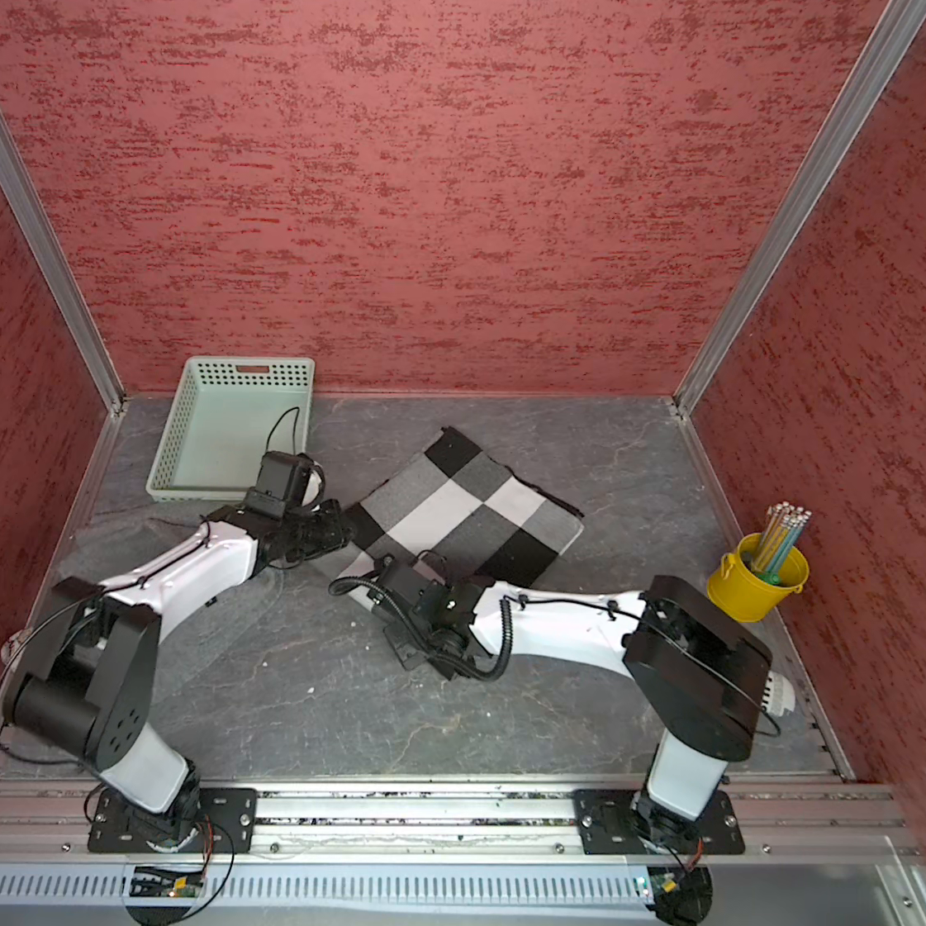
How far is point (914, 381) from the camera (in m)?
0.745
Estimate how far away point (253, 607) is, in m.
0.922
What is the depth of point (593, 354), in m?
1.181
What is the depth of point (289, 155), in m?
0.878
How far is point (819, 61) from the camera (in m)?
0.798
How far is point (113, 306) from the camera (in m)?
1.101
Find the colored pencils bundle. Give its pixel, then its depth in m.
(783, 524), 0.848 m
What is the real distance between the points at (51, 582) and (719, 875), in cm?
106.5
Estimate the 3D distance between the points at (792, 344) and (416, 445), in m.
0.645
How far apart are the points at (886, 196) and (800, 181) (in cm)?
14.1
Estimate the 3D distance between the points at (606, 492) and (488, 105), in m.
0.666
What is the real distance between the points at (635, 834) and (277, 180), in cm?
101.9
